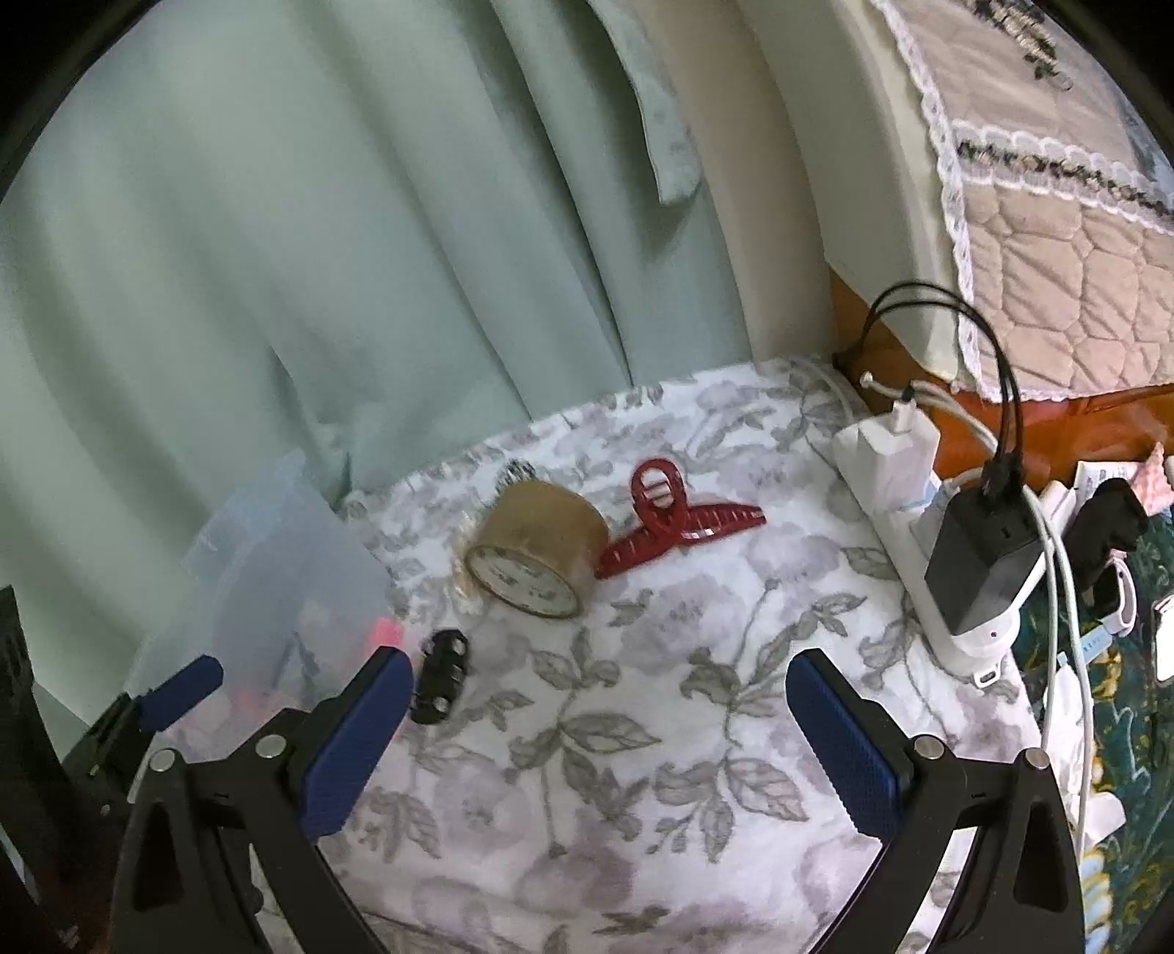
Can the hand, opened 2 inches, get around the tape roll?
Nope
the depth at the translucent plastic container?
11.1 inches
